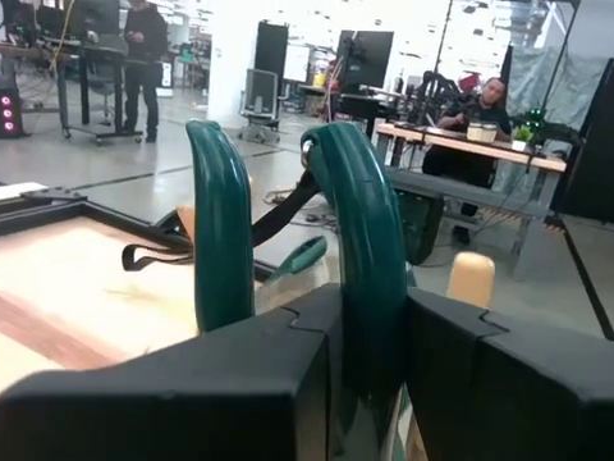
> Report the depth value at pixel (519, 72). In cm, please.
~377.7 cm
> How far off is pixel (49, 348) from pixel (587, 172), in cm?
~489.4 cm
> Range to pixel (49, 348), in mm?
~359 mm
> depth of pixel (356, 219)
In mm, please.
~89 mm
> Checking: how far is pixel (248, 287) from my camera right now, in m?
~0.101 m
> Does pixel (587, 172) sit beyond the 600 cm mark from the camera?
no
